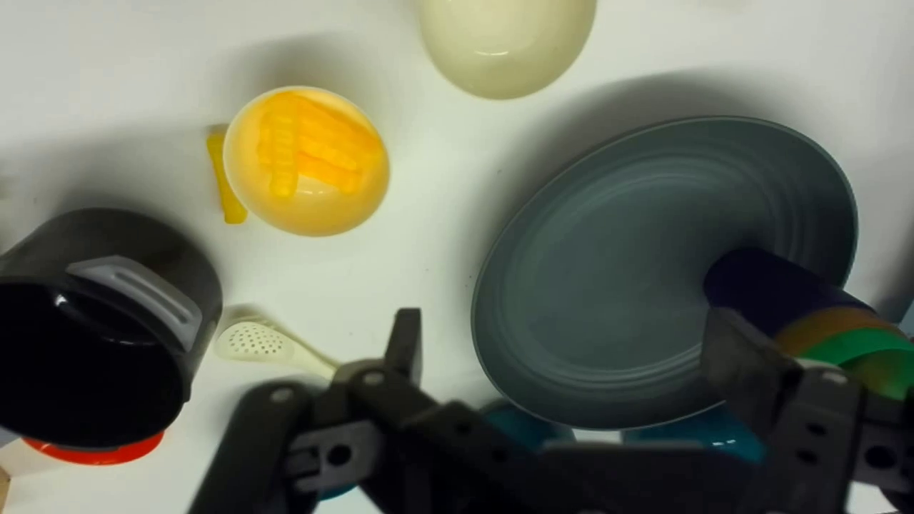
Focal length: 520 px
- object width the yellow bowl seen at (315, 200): 8.1 centimetres
